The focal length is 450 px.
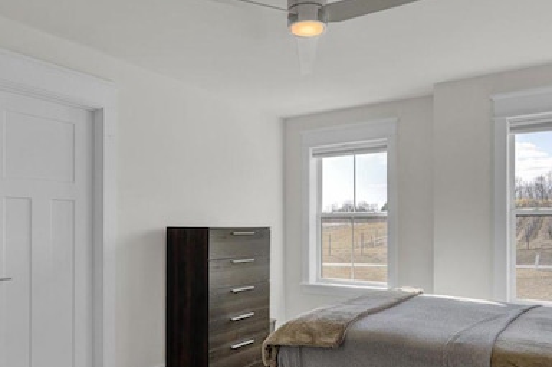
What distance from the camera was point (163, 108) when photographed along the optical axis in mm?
3872

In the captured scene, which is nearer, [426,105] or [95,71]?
[95,71]

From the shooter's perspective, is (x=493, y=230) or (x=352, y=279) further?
(x=352, y=279)

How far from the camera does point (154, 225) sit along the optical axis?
374 cm

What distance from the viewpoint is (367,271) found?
473 centimetres

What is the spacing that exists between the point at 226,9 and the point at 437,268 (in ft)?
9.11

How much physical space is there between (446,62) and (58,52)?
2807 millimetres

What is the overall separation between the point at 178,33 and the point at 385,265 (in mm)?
2983

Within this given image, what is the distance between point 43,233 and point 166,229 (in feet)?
3.09

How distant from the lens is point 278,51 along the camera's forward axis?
3.30 m

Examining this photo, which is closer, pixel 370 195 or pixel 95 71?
pixel 95 71

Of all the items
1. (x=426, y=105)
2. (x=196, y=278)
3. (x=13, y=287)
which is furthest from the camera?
(x=426, y=105)

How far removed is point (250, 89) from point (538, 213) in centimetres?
269

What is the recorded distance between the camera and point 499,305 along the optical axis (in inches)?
108

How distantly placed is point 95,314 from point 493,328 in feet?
8.88

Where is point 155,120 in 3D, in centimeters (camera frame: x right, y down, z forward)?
(-98, -52, 380)

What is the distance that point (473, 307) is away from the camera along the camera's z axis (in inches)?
106

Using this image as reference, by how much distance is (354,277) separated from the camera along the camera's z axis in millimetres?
4829

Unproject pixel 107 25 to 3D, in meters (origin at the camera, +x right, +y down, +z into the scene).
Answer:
(-1.05, -0.99, 2.93)

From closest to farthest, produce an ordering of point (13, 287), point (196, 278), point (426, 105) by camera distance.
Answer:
point (13, 287) → point (196, 278) → point (426, 105)

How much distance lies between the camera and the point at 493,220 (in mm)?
3657

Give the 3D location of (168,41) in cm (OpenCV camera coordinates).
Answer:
(-72, -96, 314)

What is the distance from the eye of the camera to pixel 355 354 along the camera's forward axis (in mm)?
2175
